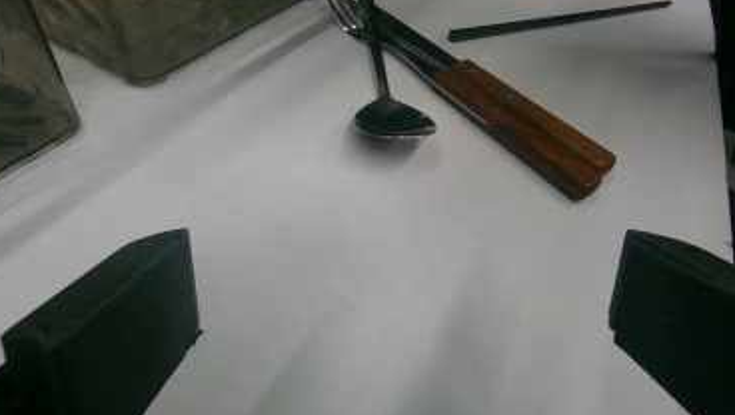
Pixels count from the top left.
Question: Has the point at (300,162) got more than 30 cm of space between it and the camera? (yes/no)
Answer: No.

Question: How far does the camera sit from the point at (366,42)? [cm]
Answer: The depth is 25.3 cm.

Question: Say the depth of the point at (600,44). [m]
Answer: Depth: 0.301 m.

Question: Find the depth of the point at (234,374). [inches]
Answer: The depth is 4.7 in.

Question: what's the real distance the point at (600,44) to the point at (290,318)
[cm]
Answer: The distance is about 28.9 cm.

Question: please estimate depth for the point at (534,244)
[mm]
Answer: Maybe 170 mm.

